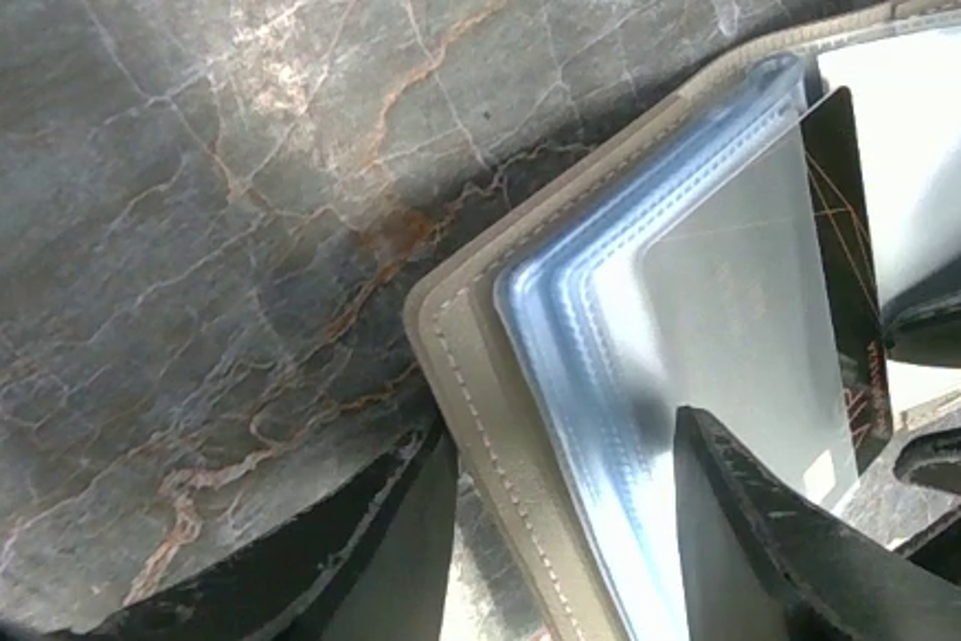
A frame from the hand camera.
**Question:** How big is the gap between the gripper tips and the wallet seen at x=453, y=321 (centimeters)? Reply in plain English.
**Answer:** Distance from the fingertips to the wallet seen at x=453, y=321: 3.1 centimeters.

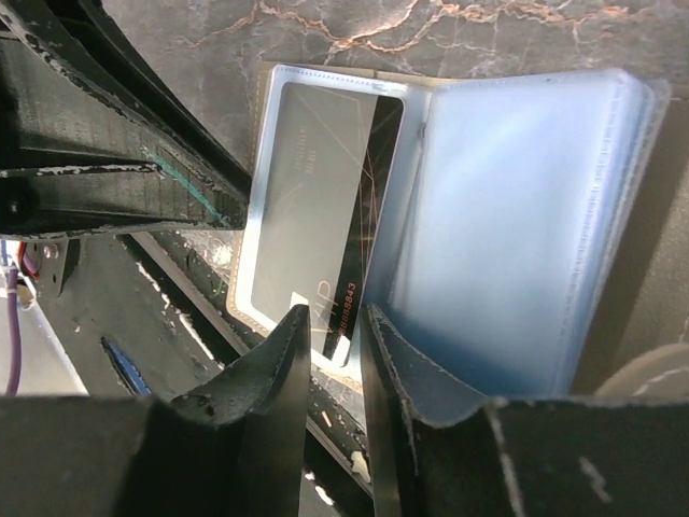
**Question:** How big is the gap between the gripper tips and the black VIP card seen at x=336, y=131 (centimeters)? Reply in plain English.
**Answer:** Distance from the fingertips to the black VIP card seen at x=336, y=131: 5.7 centimeters.

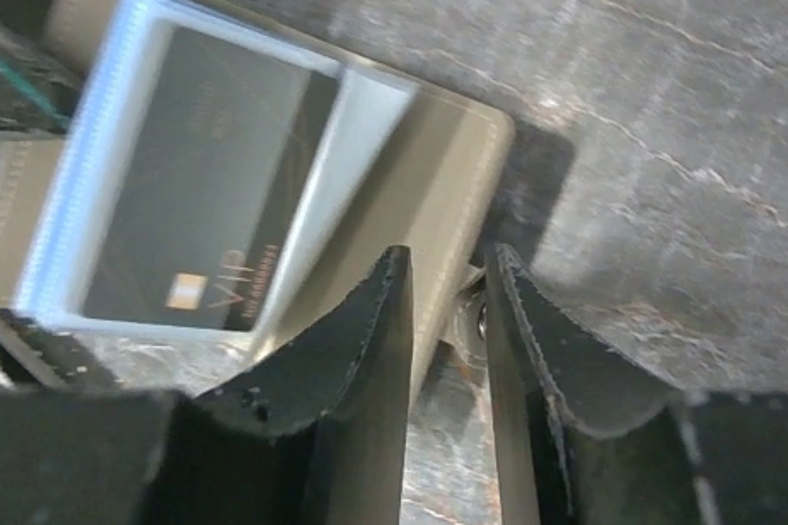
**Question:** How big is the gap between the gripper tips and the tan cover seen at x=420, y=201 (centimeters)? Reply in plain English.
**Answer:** Distance from the fingertips to the tan cover seen at x=420, y=201: 6.3 centimeters.

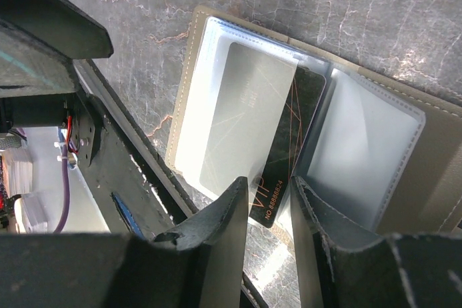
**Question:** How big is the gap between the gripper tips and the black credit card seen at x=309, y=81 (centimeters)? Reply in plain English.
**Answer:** Distance from the fingertips to the black credit card seen at x=309, y=81: 5.5 centimeters.

